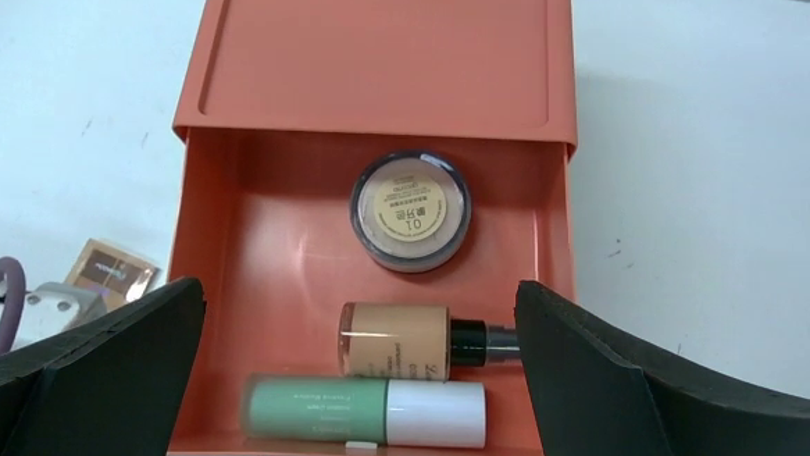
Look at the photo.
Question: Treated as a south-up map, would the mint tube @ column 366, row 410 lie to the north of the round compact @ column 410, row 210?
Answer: Yes.

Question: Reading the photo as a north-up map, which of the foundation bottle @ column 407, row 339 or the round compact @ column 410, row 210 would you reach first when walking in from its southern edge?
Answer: The foundation bottle.

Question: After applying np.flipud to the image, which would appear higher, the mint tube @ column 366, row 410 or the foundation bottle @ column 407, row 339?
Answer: The mint tube.

